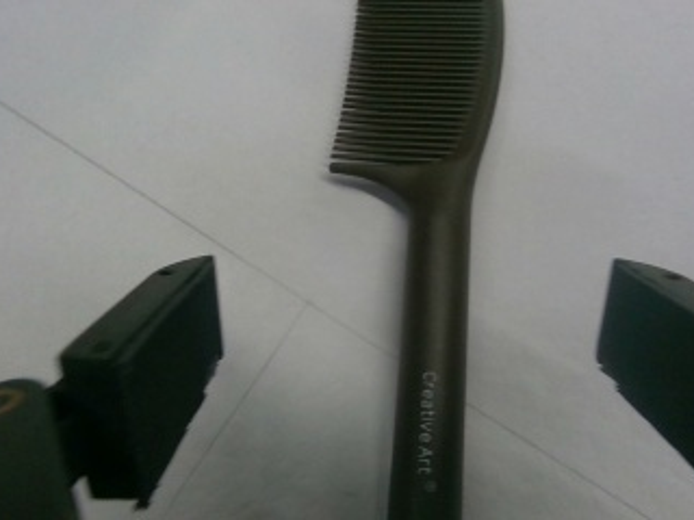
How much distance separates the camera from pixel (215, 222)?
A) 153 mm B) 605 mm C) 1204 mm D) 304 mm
A
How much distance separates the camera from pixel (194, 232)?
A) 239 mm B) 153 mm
B
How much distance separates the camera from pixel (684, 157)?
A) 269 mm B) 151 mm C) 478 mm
B
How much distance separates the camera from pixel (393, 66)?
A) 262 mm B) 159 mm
B
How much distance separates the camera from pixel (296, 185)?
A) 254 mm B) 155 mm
B
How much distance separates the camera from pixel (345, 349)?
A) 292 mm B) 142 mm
B
